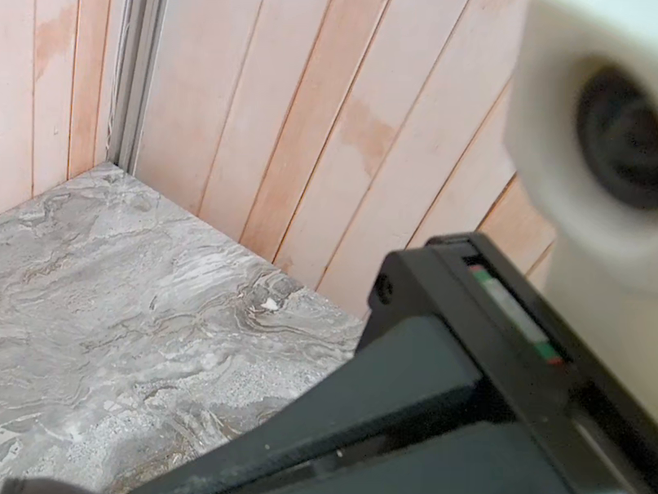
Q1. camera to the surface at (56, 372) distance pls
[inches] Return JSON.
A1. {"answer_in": 17.7}

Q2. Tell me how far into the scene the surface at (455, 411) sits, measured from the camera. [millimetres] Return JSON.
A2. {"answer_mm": 128}

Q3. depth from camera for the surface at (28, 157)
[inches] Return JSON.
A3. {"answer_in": 22.9}

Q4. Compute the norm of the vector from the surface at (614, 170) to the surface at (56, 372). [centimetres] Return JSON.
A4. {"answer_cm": 47.0}

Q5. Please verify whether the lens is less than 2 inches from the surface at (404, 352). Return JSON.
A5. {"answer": false}

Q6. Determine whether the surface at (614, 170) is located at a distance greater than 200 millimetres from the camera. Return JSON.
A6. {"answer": false}

